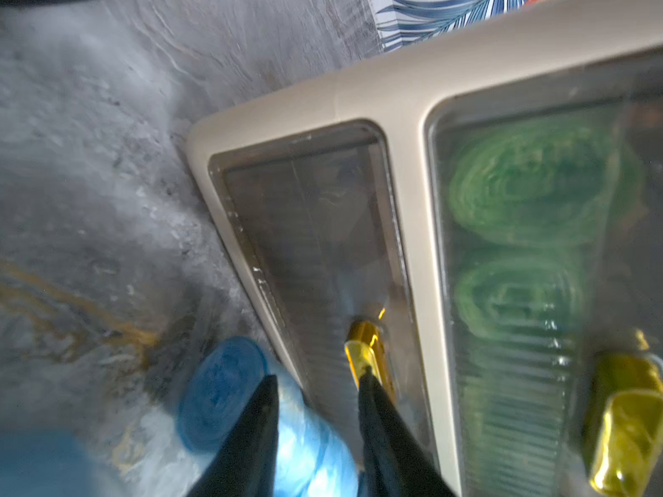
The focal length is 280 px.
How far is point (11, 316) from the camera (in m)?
0.068
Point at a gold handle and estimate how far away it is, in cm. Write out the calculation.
Location: (364, 347)
Endpoints: (350, 367), (385, 359)
Size in the image = √((385 − 350)² + (367 − 359)²) = 36 px
Real size ≈ 1.3 cm
Distance = focal length × real size ÷ size in the image = 280 × 1.3 ÷ 36 = 10.1 cm
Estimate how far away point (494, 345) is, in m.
0.090
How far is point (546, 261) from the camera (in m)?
0.073
